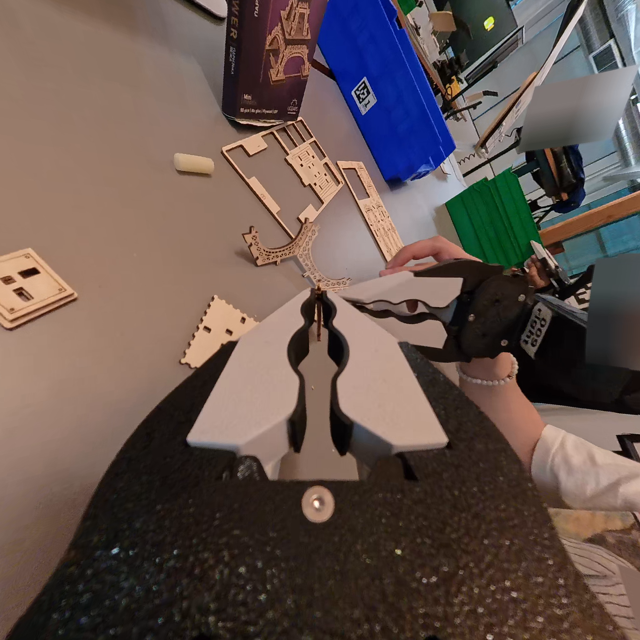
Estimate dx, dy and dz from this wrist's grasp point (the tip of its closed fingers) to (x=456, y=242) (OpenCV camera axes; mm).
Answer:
(416, -221, 668)

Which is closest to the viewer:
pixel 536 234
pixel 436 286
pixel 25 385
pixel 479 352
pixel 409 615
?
pixel 409 615

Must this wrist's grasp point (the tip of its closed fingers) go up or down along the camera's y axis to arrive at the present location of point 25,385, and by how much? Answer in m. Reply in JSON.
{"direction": "down", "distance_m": 0.039}

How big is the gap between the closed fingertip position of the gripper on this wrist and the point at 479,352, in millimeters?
166

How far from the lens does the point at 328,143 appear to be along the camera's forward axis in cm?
35.9

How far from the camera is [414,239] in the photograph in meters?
0.507

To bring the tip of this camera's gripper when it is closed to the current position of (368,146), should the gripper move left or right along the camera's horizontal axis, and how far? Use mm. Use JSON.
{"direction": "right", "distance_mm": 86}

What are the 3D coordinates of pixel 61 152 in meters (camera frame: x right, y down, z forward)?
(-0.127, -0.083, 0.132)

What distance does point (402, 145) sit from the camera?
440 mm

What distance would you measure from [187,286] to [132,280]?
0.090ft

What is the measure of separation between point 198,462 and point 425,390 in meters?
0.062

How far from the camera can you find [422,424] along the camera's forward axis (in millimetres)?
69

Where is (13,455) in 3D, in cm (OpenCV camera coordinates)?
(-10.8, 4.7, 9.4)

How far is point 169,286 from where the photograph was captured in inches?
5.96

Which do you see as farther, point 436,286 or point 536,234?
point 536,234

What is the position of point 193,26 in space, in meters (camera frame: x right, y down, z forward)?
(-0.109, -0.254, 0.232)

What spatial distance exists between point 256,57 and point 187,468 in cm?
27.6

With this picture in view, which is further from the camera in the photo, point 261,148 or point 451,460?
point 261,148

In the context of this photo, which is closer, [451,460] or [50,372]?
[451,460]

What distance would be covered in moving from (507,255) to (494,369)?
71.2 centimetres

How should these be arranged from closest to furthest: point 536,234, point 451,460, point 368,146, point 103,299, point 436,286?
point 451,460
point 103,299
point 436,286
point 368,146
point 536,234

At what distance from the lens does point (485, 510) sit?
0.172ft

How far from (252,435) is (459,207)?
98.7 centimetres

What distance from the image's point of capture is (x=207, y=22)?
0.813ft

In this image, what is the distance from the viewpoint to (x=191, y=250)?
168 millimetres

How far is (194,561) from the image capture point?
0.141 feet

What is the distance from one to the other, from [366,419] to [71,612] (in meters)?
0.060
